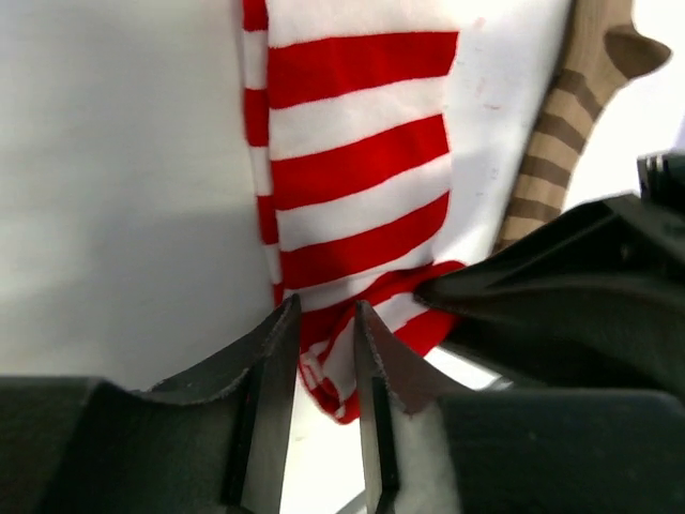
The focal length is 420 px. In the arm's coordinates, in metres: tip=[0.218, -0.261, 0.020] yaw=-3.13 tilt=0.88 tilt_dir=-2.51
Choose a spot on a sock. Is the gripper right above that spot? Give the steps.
Sock: pixel (353, 161)
Spot straight below the gripper: (318, 305)
Offset right in the image ≈ 0.014 m
Offset up in the image ≈ 0.051 m
Image right, in the arm's axes = (cos(yaw), sin(yaw)) = (cos(-3.13), sin(-3.13)) = (-1.000, -0.012)
Image up, in the arm's axes = (-sin(yaw), cos(yaw)) = (0.012, -1.000)
Move = offset right × image right + offset up × image up = 0.014 × (-1.000, -0.012) + 0.051 × (0.012, -1.000) = (-0.013, -0.051) m
Target = tip + move = (0.218, -0.261) + (-0.013, -0.051) = (0.205, -0.312) m
Distance to move = √((-0.013)² + (-0.051)²) = 0.053 m
Lined up (within 0.02 m)? 0.053 ≥ 0.02, so no
